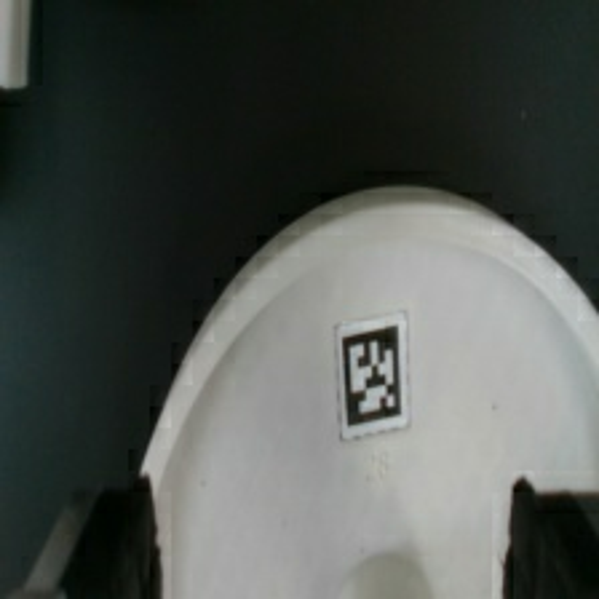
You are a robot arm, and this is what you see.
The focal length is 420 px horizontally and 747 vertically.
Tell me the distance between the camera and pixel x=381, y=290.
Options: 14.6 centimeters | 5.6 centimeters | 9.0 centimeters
14.6 centimeters
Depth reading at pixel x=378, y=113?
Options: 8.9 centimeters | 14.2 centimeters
14.2 centimeters
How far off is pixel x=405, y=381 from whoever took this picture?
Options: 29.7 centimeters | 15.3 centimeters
15.3 centimeters
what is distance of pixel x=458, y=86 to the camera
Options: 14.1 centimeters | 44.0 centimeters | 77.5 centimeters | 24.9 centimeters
14.1 centimeters
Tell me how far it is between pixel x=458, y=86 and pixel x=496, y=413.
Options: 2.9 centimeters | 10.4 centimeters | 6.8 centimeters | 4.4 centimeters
6.8 centimeters
